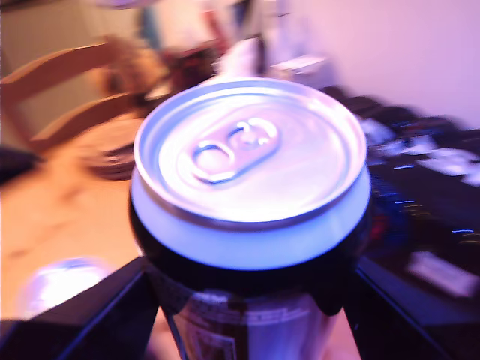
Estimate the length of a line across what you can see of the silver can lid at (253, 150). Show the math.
True span ≈ 5.8 cm
Edge pixels: (134, 150), (365, 150)
Span in pixels = 365 - 134 = 231 px
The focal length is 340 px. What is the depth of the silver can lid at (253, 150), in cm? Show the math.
Distance from the camera = focal length × true span / span in pixels = 340 × 5.8 / 231 = 8.5 cm
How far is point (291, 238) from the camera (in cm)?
7.4
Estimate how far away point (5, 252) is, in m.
0.544
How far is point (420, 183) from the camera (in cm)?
43.0
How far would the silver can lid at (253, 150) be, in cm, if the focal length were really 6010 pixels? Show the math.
Distance from the camera = focal length × true span / span in pixels = 6010 × 5.8 / 231 = 150.9 cm
